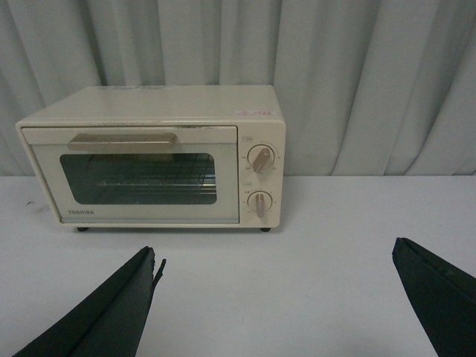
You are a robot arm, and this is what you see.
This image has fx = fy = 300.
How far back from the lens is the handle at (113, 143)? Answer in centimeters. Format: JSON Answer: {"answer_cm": 36.9}
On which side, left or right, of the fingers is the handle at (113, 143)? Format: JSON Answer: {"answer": "left"}
